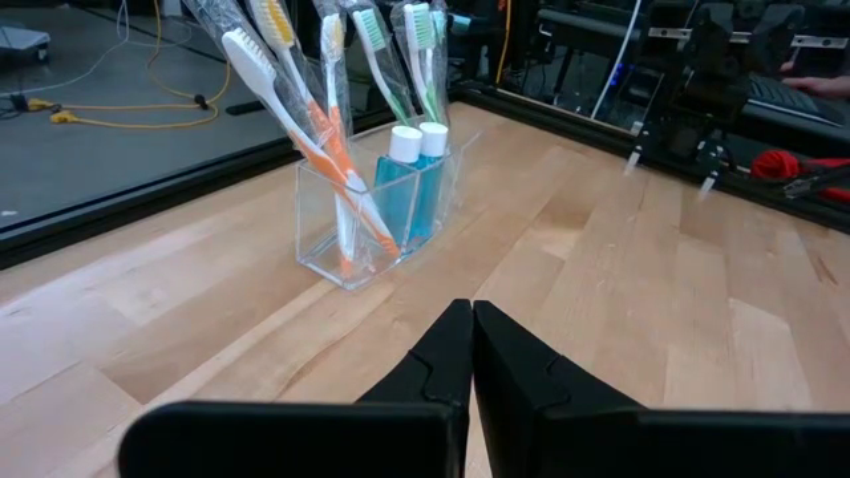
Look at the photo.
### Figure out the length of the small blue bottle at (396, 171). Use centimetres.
7.9 centimetres.

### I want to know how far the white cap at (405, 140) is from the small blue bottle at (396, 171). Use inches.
0.9 inches.

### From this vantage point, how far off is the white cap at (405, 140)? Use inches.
12.0 inches.

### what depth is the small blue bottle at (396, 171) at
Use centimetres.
31.3 centimetres.

